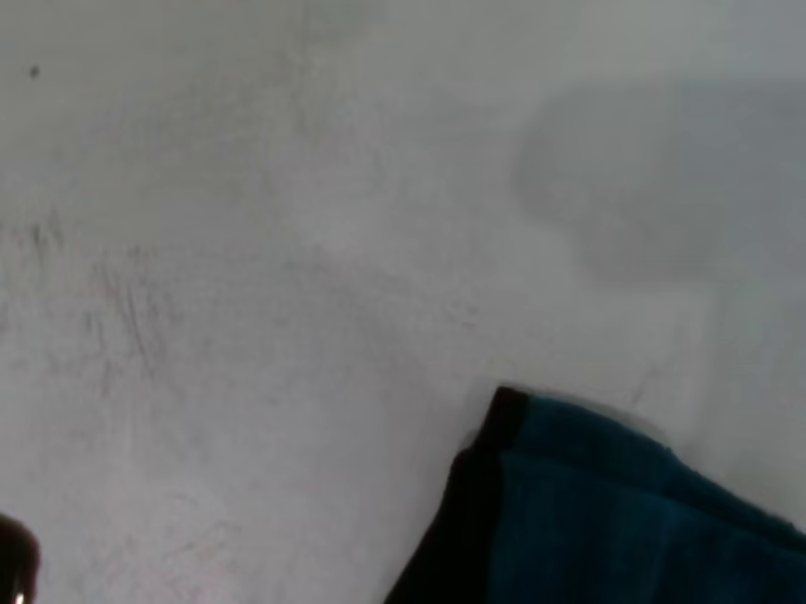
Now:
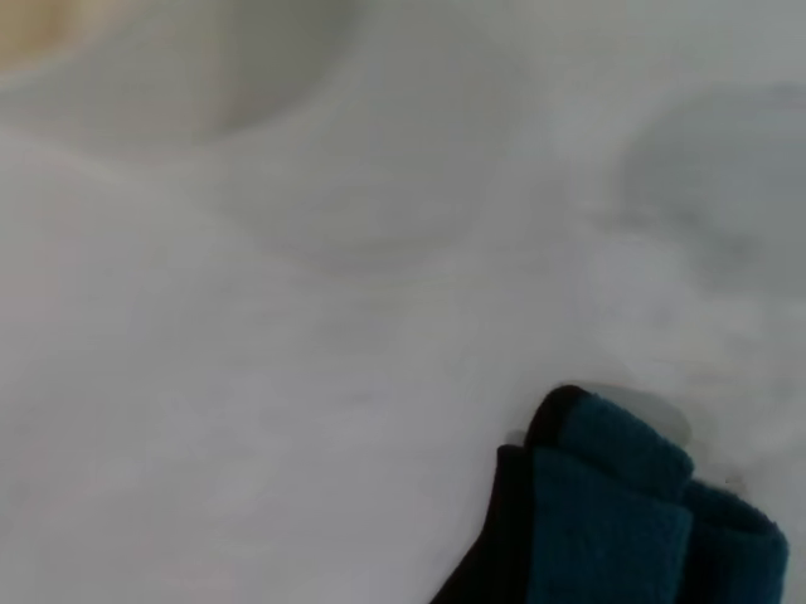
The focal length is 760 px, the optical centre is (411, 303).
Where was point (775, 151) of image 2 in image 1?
[58, 125]
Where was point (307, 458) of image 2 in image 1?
out of view
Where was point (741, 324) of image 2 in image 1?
[93, 300]
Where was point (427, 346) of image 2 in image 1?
out of view
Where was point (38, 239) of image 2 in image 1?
out of view
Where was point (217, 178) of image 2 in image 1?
out of view
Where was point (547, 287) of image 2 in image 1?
out of view
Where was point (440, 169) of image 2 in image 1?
out of view
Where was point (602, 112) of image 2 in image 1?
out of view
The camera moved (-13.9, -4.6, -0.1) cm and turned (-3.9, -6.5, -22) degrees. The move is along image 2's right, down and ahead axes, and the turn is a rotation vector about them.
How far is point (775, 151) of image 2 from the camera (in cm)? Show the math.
Same point in image 1: (58, 125)
Lens distortion: small
With the camera's turn undone = (58, 125) rotated by (3.9, 6.5, 22) degrees = (248, -24)
Disparity in x = 248 - 775 = -527 px
Pixels from centre = 248 - 411 = -163 px
Depth = (focal length * move right - pixels from centre * move ahead) / disparity = (760 * (-13.9) - (-163) * (-0.1)) / (-527) = (-10564 - 16.3) / (-527) = -10580.3 / (-527) = 20.1 cm
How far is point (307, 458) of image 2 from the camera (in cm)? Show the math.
Same point in image 1: out of view, so can't triangulate
Depth ~ 21.7 cm
